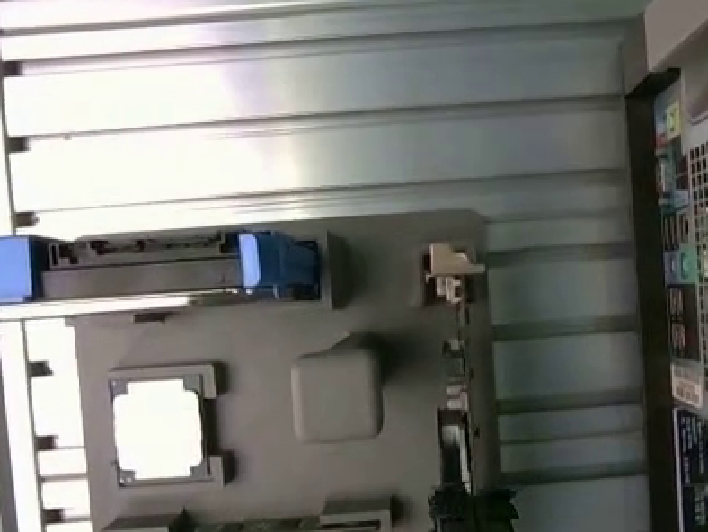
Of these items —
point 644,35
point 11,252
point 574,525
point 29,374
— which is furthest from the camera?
point 29,374

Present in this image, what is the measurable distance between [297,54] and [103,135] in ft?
0.368

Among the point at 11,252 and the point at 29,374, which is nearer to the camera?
the point at 11,252

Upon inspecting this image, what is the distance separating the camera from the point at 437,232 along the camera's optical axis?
37.1 cm

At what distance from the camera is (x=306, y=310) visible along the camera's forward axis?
0.371 meters

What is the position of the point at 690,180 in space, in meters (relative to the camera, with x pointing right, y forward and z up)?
(0.154, 0.312, 0.040)

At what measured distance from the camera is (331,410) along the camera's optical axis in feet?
0.766

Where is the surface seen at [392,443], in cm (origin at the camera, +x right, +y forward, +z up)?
(2.1, 37.1, -9.4)

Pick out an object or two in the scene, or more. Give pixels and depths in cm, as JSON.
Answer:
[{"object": "gpu", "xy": [455, 408], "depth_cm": 30.3}]

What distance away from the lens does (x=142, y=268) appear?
23.1cm

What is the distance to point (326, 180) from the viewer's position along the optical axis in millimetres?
383

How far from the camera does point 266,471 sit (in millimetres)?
375

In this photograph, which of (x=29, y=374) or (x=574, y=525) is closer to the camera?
(x=574, y=525)

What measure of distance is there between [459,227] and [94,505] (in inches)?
9.52

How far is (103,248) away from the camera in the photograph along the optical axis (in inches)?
9.18

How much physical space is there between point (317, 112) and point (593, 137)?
0.147 m

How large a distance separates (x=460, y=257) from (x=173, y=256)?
0.097 metres

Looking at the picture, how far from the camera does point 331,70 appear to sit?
0.384 meters
